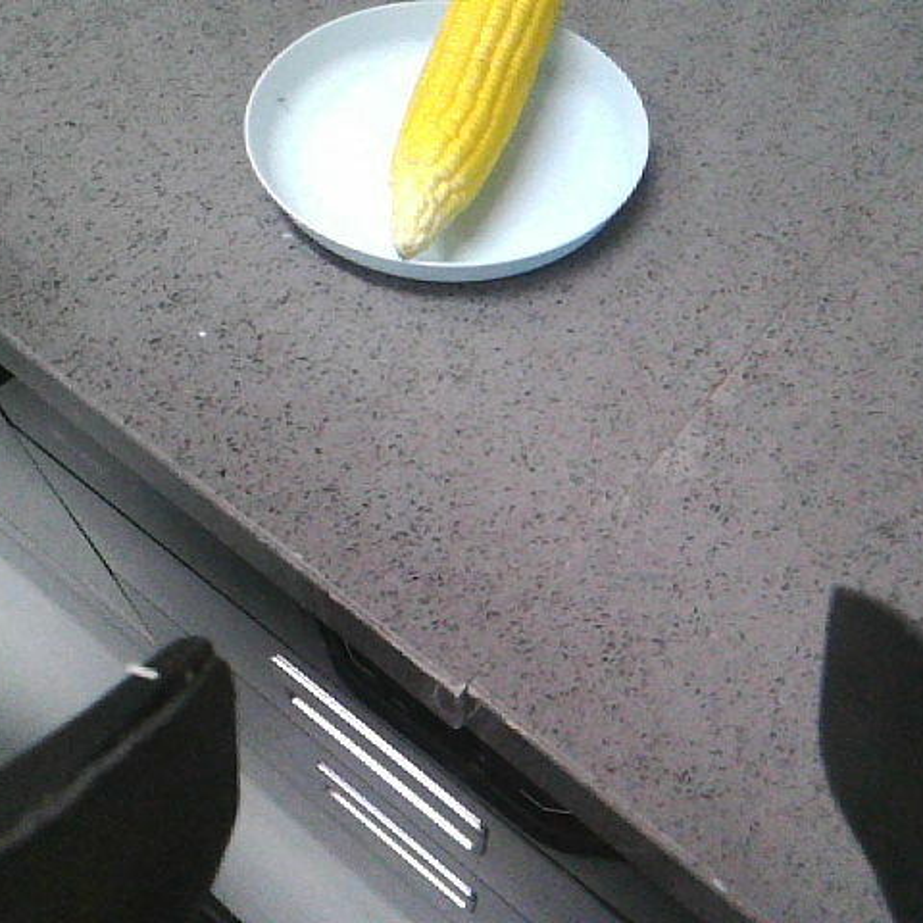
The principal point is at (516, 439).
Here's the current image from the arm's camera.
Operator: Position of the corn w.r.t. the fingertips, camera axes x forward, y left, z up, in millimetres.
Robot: 288, 21, 182
